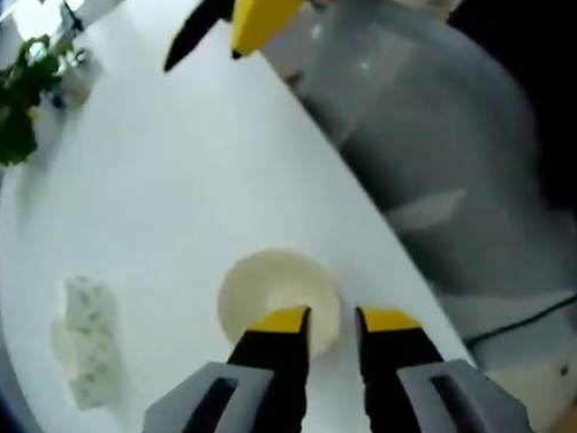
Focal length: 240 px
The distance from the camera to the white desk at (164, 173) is 11 inches.
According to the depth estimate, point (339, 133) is 11 inches from the camera.
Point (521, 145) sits 5 inches from the camera.
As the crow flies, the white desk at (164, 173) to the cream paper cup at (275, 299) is 9 inches.
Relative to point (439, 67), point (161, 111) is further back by 7 inches.
